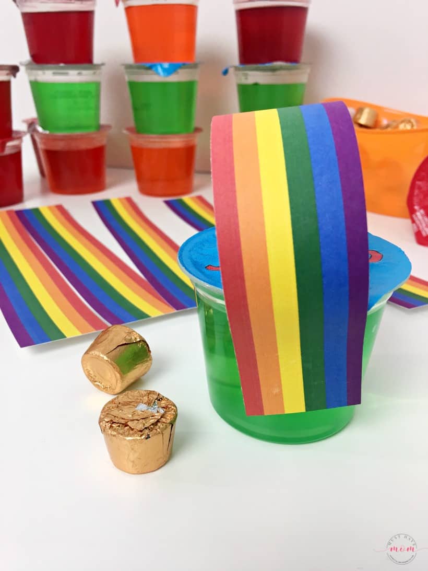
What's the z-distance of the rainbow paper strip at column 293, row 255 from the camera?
10.1 in
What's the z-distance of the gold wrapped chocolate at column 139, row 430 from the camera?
10.8 in
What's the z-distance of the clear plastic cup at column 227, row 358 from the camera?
11.3 in
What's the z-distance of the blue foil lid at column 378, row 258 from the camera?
11.6 in
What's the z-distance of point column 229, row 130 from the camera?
10.5 in
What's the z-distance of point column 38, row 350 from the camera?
14.1 in
